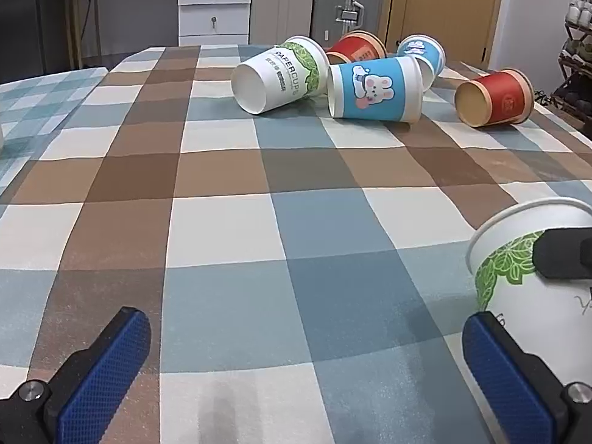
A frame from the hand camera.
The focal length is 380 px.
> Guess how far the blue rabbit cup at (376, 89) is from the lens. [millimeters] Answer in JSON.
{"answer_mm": 337}
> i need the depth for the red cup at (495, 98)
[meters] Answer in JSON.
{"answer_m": 0.370}
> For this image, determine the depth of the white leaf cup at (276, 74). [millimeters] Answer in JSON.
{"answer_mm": 340}
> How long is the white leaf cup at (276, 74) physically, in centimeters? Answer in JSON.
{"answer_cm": 10.4}
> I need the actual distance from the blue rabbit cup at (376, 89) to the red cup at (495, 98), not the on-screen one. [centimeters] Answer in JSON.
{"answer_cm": 15.0}
